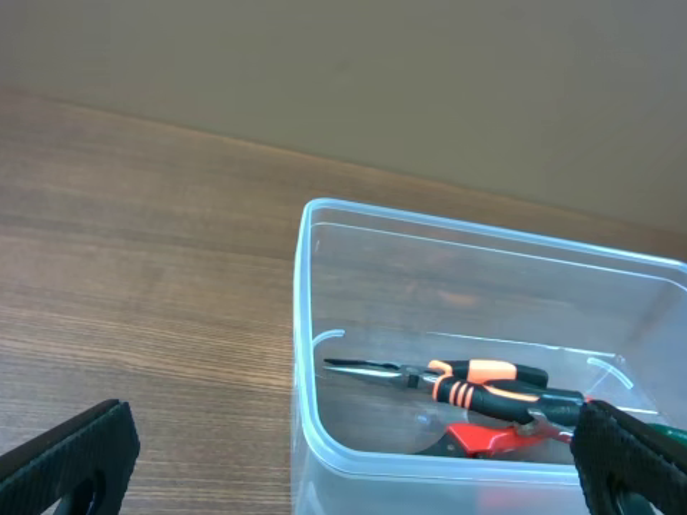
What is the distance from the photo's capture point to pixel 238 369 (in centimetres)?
30.4

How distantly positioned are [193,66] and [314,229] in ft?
1.100

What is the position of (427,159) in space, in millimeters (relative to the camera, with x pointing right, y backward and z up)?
(110, -604, 128)

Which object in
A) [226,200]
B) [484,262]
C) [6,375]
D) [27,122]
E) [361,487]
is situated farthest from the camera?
[27,122]

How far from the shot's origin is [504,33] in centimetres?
51.4

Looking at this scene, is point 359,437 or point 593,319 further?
point 593,319

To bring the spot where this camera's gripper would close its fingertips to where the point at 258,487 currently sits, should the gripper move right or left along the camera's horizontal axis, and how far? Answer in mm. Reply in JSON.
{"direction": "left", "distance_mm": 47}

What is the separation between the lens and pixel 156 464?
245 millimetres

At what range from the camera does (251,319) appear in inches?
13.49

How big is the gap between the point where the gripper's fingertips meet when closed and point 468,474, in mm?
109

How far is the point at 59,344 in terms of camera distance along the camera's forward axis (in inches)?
11.44

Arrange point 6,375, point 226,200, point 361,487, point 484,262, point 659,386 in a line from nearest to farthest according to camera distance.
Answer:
point 361,487 < point 6,375 < point 484,262 < point 659,386 < point 226,200

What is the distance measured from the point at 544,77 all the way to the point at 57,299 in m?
0.544

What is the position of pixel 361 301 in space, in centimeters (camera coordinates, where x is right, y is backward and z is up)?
(1.4, -34.8, -3.3)

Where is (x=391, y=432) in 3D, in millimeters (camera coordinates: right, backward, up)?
(30, -286, -109)

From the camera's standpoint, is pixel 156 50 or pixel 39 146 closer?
pixel 39 146

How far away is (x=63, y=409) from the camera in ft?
0.844

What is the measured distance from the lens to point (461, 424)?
0.282 meters

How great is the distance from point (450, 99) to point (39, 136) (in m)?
0.450

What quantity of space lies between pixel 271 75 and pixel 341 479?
18.81 inches

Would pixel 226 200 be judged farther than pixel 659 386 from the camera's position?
Yes

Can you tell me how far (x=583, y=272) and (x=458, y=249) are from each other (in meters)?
0.103

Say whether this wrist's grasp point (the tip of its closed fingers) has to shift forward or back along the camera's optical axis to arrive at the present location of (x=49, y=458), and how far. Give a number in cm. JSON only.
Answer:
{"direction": "back", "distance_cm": 2.4}

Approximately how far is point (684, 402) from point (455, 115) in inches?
15.20

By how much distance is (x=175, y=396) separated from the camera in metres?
0.278

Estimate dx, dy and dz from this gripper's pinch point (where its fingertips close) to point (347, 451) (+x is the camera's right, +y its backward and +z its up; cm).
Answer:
(-0.1, -7.4, -3.7)

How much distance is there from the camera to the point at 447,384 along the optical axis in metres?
0.297
